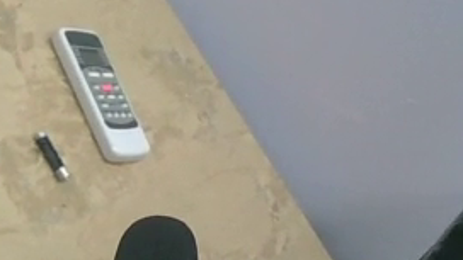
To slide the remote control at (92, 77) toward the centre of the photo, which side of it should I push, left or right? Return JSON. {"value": "left"}
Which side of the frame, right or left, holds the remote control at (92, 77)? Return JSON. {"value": "left"}
